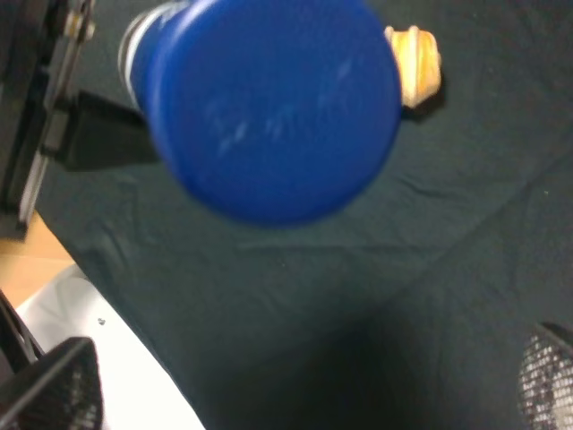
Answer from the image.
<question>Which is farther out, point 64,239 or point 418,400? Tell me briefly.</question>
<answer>Of point 64,239 and point 418,400, the camera is farther from point 64,239.</answer>
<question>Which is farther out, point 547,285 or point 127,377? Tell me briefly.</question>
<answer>Of point 547,285 and point 127,377, the camera is farther from point 127,377.</answer>
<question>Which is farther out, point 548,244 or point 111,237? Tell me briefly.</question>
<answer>Of point 548,244 and point 111,237, the camera is farther from point 111,237.</answer>
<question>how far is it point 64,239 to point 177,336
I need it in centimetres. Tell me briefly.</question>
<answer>Between point 64,239 and point 177,336, the distance is 14.7 centimeters.</answer>
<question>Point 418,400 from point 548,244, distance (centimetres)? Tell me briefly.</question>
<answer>The direct distance between point 418,400 and point 548,244 works out to 15.0 centimeters.</answer>
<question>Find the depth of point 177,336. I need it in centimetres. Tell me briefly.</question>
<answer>Point 177,336 is at a depth of 45.6 centimeters.</answer>
